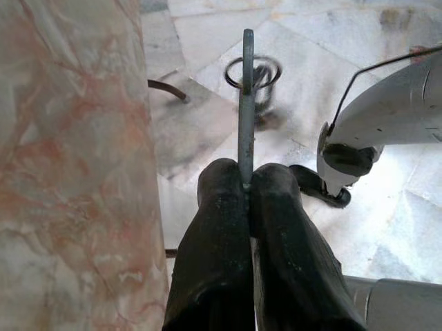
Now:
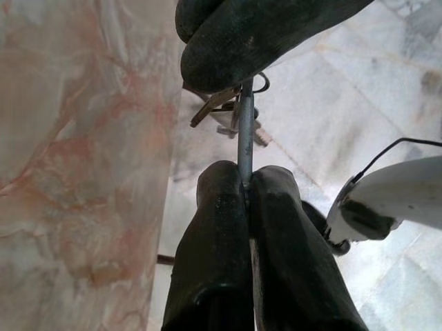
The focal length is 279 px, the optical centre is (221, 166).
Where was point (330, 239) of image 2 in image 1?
[329, 193]
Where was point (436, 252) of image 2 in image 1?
[435, 180]
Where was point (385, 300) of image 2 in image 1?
[398, 237]
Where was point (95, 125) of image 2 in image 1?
[59, 127]
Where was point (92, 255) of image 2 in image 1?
[90, 250]
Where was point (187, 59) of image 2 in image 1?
moved
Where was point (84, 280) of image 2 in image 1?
[88, 273]
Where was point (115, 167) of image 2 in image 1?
[93, 166]
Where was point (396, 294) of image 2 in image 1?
[407, 229]
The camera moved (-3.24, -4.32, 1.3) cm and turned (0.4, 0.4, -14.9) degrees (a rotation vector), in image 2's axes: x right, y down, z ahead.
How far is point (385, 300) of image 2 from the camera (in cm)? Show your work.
In image 1: (398, 237)
Lens distortion: small
Corrected for the turn = (398, 237) rotated by (-0.4, -0.4, 14.9) degrees = (371, 282)
Parallax in y = 282 − 300 = -18 px
Pixels from centre = 282 − 166 = 116 px
Depth = (focal length × move down − pixels from centre × move ahead) ÷ parallax = (279 × (-4.32) − 116 × 1.3) ÷ (-18) = (-1205.28 − 150.8) ÷ (-18) = -1356.08 ÷ (-18) = 75.3 cm
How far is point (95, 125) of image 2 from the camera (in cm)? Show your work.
In image 1: (59, 127)
Lens distortion: small
Corrected for the turn = (59, 127) rotated by (-0.4, -0.4, 14.9) degrees = (72, 88)
Parallax in y = 88 − 125 = -37 px
Pixels from centre = 88 − 166 = -78 px
Depth = (focal length × move down − pixels from centre × move ahead) ÷ parallax = (279 × (-4.32) − (-78) × 1.3) ÷ (-37) = (-1205.28 − (-101.4)) ÷ (-37) = -1103.88 ÷ (-37) = 29.8 cm
